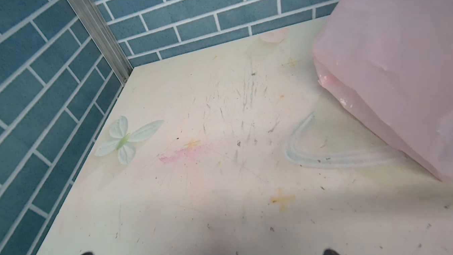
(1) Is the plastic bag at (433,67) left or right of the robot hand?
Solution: Right, no doubt.
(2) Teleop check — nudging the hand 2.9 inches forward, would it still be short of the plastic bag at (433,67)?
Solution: Yes.
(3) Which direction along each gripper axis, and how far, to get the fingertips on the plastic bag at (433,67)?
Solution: Go 6.2 inches right, 2.0 inches up and 3.7 inches forward.
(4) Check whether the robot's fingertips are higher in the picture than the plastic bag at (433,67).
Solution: No.
